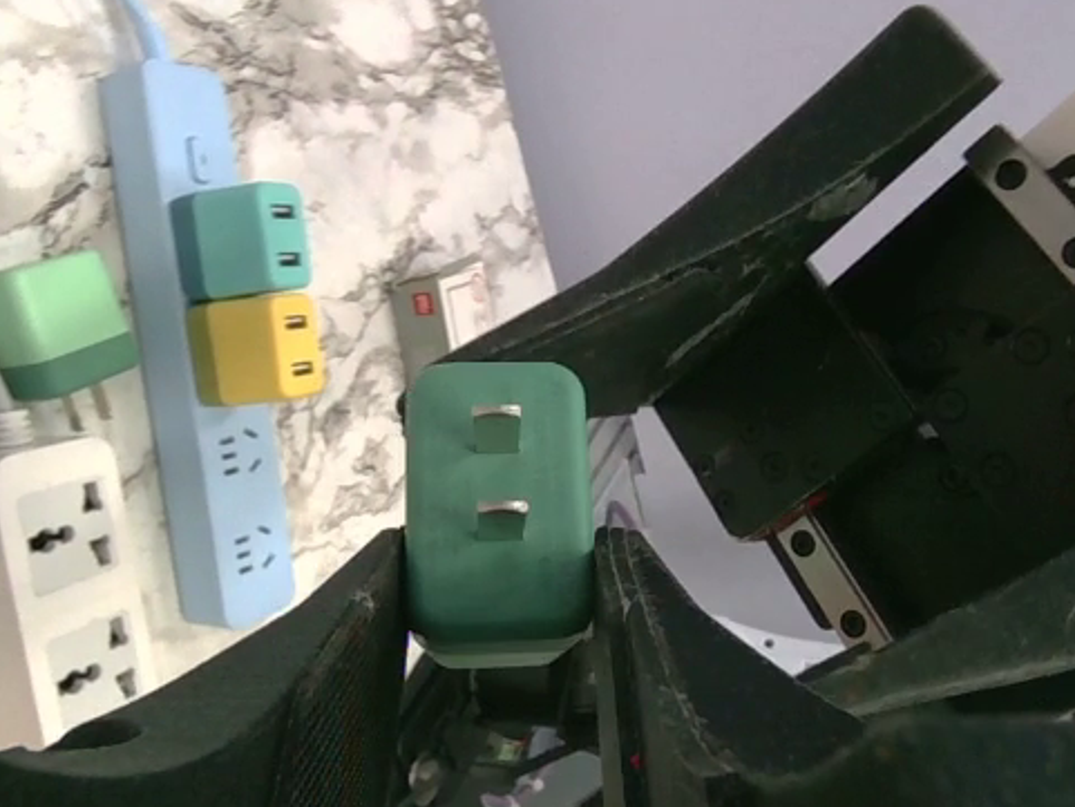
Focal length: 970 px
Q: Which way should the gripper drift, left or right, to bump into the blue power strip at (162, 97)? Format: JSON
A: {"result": "left"}
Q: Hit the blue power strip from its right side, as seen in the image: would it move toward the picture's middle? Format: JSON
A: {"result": "no"}
